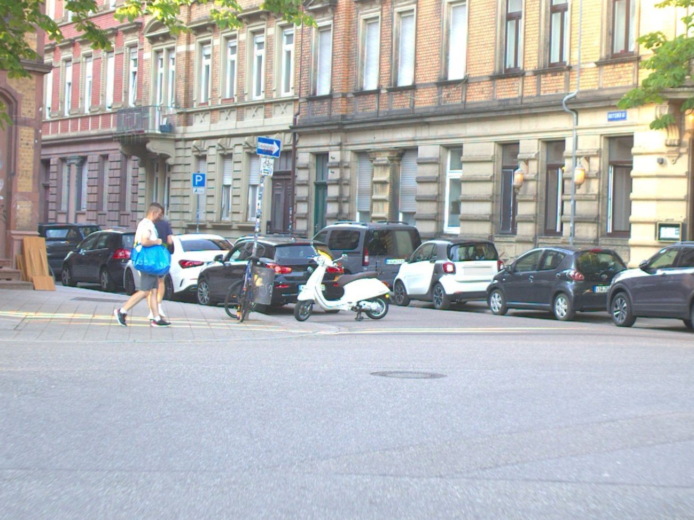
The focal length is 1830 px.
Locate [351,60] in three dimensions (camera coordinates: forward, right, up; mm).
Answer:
(52368, 130, 5691)

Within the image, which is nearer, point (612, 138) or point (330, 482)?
point (330, 482)

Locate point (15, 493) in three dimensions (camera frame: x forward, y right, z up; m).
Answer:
(10.37, -1.88, -1.32)

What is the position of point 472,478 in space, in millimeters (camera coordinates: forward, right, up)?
(11273, 769, -1336)

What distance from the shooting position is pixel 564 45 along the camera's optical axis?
4274cm

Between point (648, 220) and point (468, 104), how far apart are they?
8.84m

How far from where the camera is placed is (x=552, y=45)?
141 ft

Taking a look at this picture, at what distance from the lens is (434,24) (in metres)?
48.3

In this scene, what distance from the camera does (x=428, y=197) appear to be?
48733mm

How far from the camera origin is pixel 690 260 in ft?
105

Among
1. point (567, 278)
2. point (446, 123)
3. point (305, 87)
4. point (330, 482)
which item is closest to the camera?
point (330, 482)

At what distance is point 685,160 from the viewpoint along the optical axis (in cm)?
3818

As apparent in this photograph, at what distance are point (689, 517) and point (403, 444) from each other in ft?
10.0

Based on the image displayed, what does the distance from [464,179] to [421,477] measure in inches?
1419

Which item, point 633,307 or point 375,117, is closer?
point 633,307

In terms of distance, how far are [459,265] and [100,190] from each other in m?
36.5

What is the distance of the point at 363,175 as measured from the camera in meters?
51.9

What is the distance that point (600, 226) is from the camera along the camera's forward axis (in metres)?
40.8

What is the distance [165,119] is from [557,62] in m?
25.8

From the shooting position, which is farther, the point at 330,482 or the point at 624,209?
the point at 624,209

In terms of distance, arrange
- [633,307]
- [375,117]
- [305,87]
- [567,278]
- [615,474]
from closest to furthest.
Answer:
1. [615,474]
2. [633,307]
3. [567,278]
4. [375,117]
5. [305,87]

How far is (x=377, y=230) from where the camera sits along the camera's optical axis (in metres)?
42.9

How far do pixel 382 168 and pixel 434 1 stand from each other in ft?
17.5
